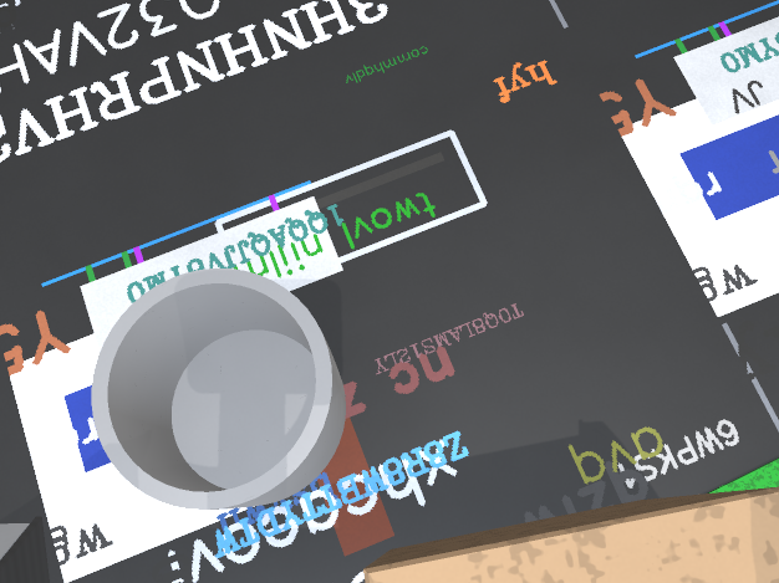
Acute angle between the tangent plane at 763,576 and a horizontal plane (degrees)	0
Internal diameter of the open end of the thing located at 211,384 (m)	0.051
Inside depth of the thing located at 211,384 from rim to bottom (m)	0.046
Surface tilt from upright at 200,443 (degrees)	90
